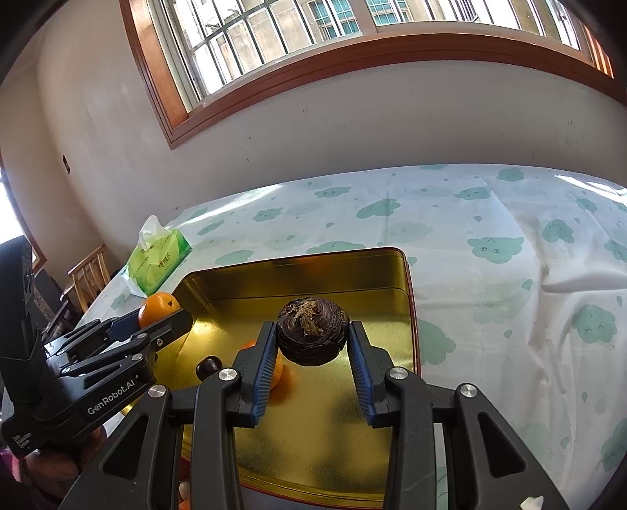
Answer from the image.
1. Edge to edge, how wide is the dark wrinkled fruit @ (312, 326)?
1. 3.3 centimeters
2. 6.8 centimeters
1
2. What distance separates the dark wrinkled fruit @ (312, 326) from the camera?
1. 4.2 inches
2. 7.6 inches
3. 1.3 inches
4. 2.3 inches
1
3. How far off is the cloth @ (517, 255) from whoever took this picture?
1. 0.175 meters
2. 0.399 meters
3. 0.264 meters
1
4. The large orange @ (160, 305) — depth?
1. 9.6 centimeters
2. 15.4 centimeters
2
